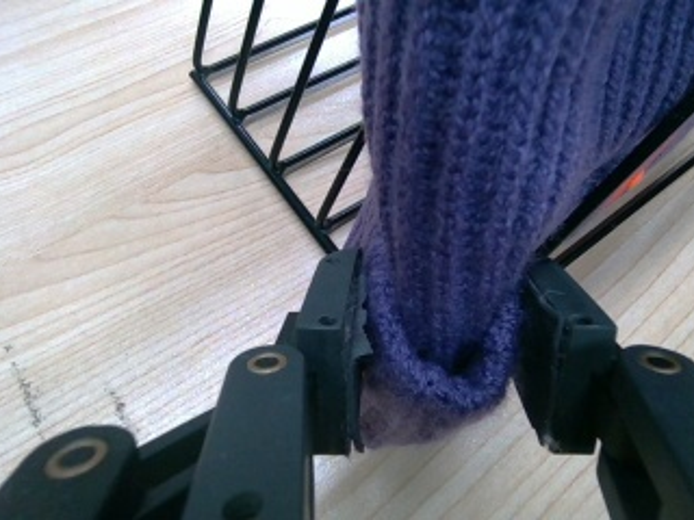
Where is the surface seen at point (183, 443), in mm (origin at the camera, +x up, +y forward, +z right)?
(-26, 67, -23)

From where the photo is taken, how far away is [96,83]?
0.682 ft

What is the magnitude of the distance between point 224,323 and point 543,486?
0.11 m

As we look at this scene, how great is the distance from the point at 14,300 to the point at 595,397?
6.94 inches

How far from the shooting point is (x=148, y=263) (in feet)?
0.56

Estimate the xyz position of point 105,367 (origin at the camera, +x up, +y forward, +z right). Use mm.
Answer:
(-34, 154, -76)

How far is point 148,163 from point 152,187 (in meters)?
0.01

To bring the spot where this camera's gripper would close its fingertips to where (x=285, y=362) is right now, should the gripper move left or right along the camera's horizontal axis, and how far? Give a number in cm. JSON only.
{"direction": "left", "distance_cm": 2.8}

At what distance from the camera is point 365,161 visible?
0.629ft

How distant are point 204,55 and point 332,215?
0.10 m

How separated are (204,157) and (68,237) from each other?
5.6cm

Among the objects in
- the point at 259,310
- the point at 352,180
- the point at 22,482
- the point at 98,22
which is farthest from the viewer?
the point at 98,22

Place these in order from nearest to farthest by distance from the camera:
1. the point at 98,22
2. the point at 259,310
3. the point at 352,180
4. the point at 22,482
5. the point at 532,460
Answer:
1. the point at 22,482
2. the point at 532,460
3. the point at 259,310
4. the point at 352,180
5. the point at 98,22

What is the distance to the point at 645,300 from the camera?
0.17 m

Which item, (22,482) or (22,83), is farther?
(22,83)

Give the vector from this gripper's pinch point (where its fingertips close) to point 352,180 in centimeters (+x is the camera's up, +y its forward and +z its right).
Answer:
(3.9, 7.5, -1.6)

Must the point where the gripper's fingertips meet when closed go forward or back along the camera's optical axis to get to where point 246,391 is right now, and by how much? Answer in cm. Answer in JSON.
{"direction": "back", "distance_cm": 4.7}

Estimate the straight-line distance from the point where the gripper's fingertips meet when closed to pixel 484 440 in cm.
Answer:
6.4

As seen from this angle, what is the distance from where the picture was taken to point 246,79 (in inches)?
8.22

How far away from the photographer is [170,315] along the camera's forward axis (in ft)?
0.53

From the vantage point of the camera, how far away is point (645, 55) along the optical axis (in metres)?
0.07

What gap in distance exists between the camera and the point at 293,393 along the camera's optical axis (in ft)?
0.21

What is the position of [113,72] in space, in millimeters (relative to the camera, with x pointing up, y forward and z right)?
(81, 211, -100)

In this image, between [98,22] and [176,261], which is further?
[98,22]

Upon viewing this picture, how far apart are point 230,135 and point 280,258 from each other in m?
0.06

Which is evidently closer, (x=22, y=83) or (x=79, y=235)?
(x=79, y=235)

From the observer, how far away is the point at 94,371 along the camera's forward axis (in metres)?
0.15
